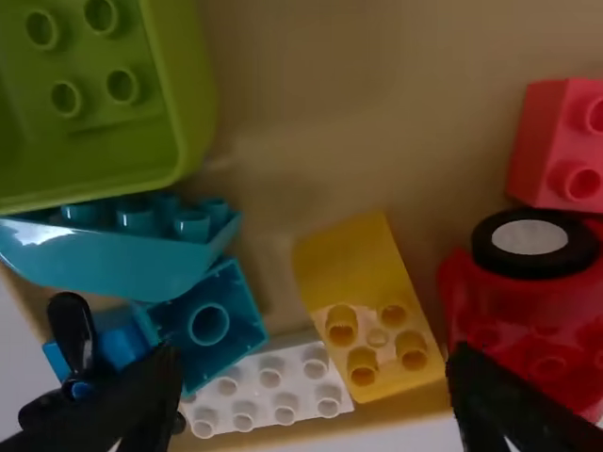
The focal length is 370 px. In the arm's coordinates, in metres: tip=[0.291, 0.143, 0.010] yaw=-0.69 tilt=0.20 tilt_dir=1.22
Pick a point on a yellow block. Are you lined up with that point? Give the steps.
Yellow block: at (356, 291)
Spot straight below the gripper: (314, 330)
Error right in the picture ≈ 0.012 m
Error up in the picture ≈ 0.012 m
Picture right, in the arm's axes = (cos(yaw), sin(yaw)) = (cos(-0.69), sin(-0.69)) = (0.771, -0.637)
Picture up, in the arm's axes = (-sin(yaw), cos(yaw)) = (0.637, 0.771)
Move = error right × picture right + error up × picture up = 0.012 × (0.771, -0.637) + 0.012 × (0.637, 0.771) = (0.017, 0.002) m
Goal = tip + move = (0.291, 0.143) + (0.017, 0.002) = (0.308, 0.145) m
Length of the move = √(0.017² + 0.002²) = 0.017 m
Lined up (within 0.02 m)? 0.017 < 0.02, so yes
